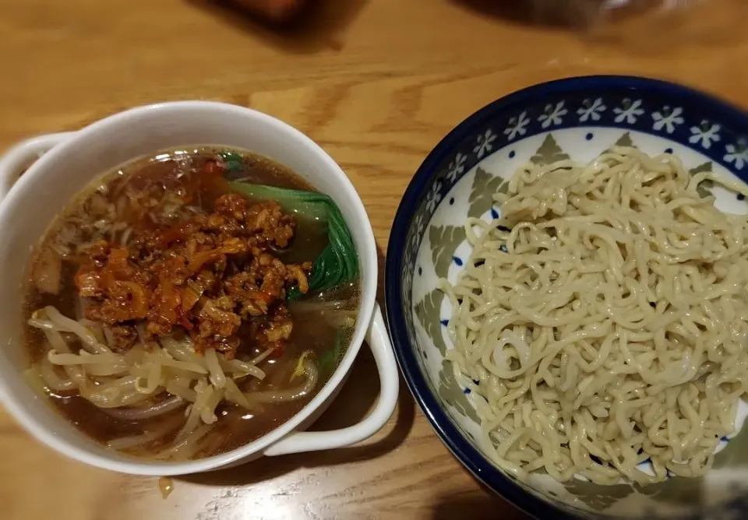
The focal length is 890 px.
Is the green bok choy leaf at <321, 212>'s width bigger than 24 mm? Yes or no?
Yes.
how wide would u say the noodle soup at <189, 303> is
A rough figure will do.
156 mm.
I need the length of the bowl handle at <376, 414>. A rough figure will do.
60 mm.
Work out how long the ground meat topping at <197, 278> is. A rough figure will do.
103 mm.
depth from camera for the bowl handle at <376, 414>
A rough figure will do.
347 mm.
